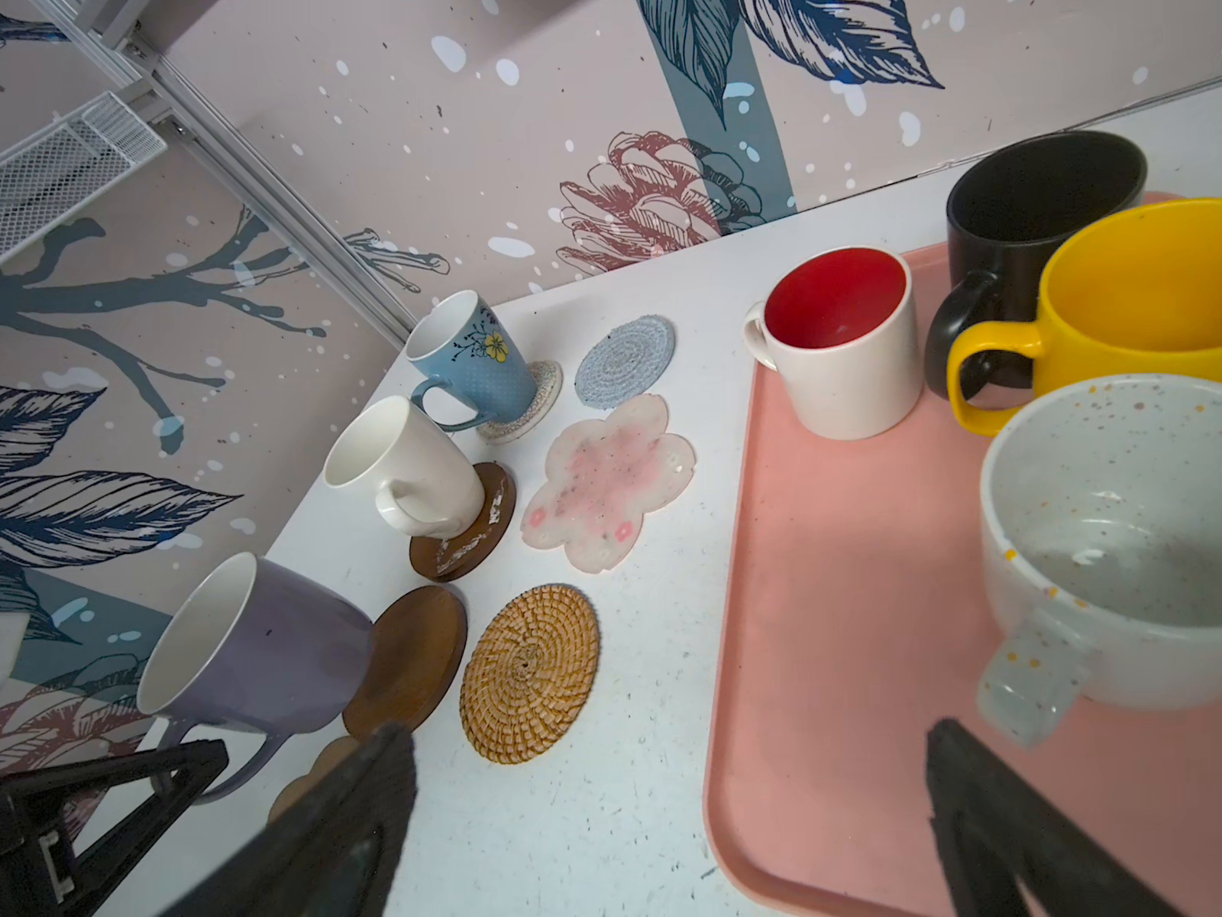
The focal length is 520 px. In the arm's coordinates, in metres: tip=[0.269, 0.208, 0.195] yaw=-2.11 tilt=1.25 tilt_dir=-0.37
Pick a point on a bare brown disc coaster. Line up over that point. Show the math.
Bare brown disc coaster: at (415, 659)
Spot straight below the gripper: (862, 857)
Offset right in the picture ≈ -0.293 m
Offset up in the picture ≈ 0.127 m
Picture right, in the arm's axes = (cos(yaw), sin(yaw)) = (cos(-2.11), sin(-2.11)) = (-0.513, -0.858)
Picture up, in the arm's axes = (-sin(yaw), cos(yaw)) = (0.858, -0.513)
Move = offset right × picture right + offset up × picture up = -0.293 × (-0.513, -0.858) + 0.127 × (0.858, -0.513) = (0.259, 0.186) m
Goal = tip + move = (0.269, 0.208) + (0.259, 0.186) = (0.528, 0.394) m
Length of the move = √(0.259² + 0.186²) = 0.319 m
Lined up before moving (within 0.02 m)? 0.319 ≥ 0.02, so no
